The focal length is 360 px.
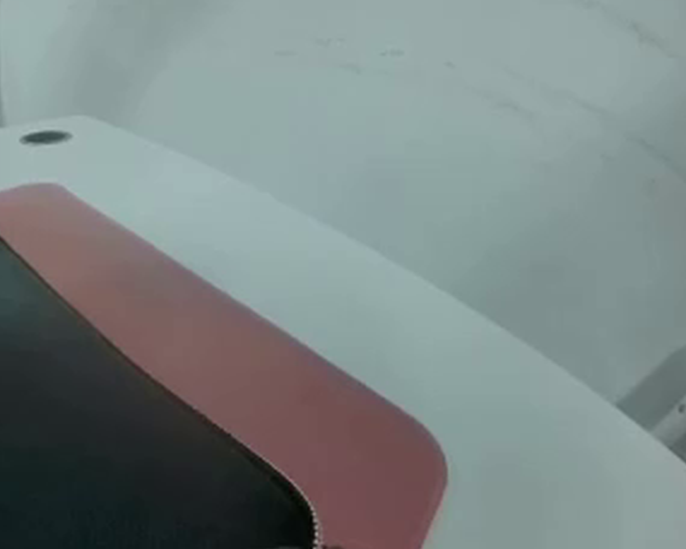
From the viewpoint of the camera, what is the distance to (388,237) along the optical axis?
0.485m

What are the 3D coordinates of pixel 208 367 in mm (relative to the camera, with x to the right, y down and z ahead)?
(-65, 43, 162)

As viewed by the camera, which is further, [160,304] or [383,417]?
[160,304]

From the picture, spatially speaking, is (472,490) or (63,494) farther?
(472,490)

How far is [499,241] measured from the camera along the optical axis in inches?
17.04

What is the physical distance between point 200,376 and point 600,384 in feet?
1.639

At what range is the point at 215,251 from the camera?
0.259 m

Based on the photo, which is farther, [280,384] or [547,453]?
[547,453]

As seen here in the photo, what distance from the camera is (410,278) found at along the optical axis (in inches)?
12.61

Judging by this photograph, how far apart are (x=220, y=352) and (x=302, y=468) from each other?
0.238 feet

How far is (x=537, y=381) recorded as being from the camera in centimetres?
25.0

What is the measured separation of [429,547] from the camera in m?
0.119

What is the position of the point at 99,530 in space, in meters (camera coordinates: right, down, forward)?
(-0.086, 0.086, 0.090)

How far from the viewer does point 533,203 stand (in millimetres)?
406

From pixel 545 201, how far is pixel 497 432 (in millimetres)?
308

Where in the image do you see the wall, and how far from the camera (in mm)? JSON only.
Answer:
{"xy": [569, 184], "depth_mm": 384}

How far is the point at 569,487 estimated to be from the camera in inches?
6.70

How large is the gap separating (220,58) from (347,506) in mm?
596
